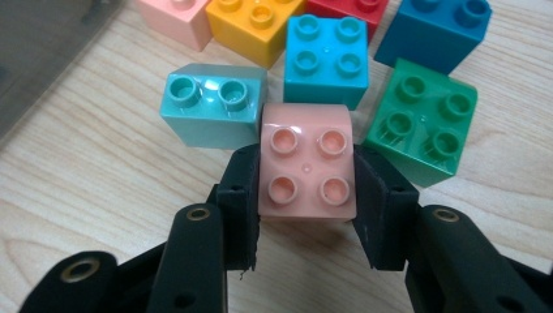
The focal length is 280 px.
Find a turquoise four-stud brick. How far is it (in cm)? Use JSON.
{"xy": [326, 59], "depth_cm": 10.9}
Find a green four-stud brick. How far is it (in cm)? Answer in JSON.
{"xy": [423, 123], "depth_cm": 10.1}
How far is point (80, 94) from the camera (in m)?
0.126
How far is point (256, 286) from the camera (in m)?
0.101
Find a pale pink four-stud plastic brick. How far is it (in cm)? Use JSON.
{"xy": [307, 162], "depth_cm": 8.7}
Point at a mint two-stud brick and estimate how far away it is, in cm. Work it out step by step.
Location: (213, 108)
Edges: (161, 102), (259, 109)
Size in the image = √((259 - 161)² + (109 - 102)²) = 98 px
Actual size ≈ 2.8 cm
Depth = focal length · actual size / size in the image = 280 · 2.8 / 98 = 8.0 cm
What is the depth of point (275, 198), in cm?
8.1
